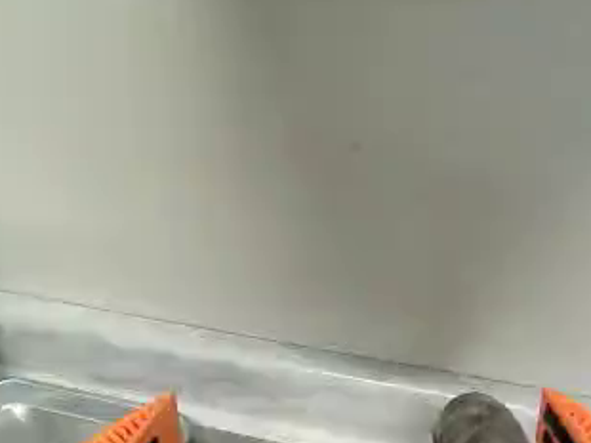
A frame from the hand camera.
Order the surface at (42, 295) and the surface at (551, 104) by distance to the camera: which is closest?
The nearer one is the surface at (551, 104).
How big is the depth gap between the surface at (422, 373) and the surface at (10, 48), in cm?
The surface at (422, 373) sits 5.3 centimetres further back.
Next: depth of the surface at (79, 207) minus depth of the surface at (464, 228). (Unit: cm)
By about 10.4 centimetres.
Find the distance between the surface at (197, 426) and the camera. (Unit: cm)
Approximately 46.6 centimetres.
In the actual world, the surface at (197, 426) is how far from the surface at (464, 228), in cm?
Looks like 34.4 centimetres.
